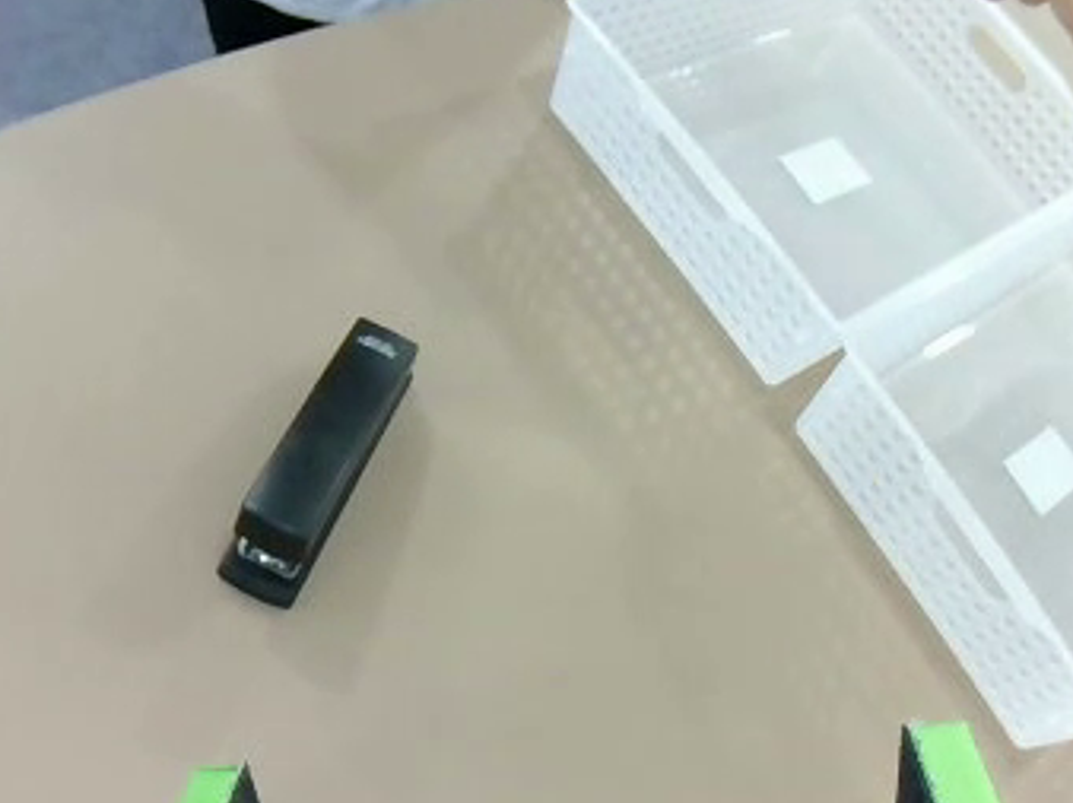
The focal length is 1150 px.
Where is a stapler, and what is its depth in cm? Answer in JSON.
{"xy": [325, 464], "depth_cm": 42.0}
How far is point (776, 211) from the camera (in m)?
0.601
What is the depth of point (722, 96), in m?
0.629
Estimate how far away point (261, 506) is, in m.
0.404
